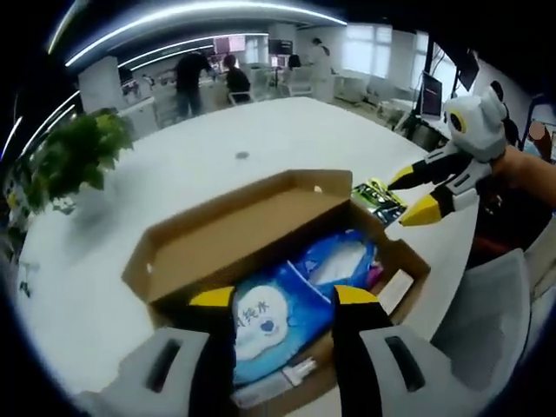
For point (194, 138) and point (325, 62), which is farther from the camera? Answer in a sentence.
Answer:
Of point (194, 138) and point (325, 62), the more distant from the viewpoint is point (325, 62).
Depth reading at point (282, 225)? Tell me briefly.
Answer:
Point (282, 225) appears at a camera distance of 22.8 cm.
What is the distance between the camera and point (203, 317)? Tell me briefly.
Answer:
The image puts point (203, 317) at a depth of 6.4 cm.
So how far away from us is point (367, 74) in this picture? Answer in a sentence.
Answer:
From where the picture was taken, point (367, 74) is about 345.9 cm away.
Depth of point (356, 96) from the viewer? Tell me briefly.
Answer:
The camera is separated from point (356, 96) by 393.3 cm.
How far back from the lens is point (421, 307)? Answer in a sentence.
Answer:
The estimated depth of point (421, 307) from the camera is 20.3 cm.
